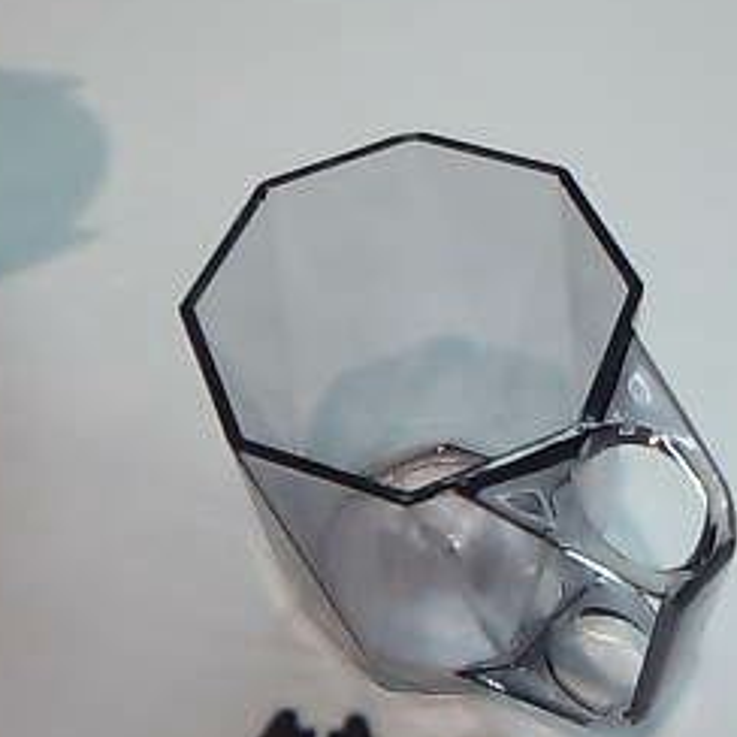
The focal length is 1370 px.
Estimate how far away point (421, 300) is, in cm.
29.5
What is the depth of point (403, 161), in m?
0.267
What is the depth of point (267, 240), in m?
0.260
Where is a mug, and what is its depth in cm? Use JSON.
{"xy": [493, 502], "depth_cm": 22.2}
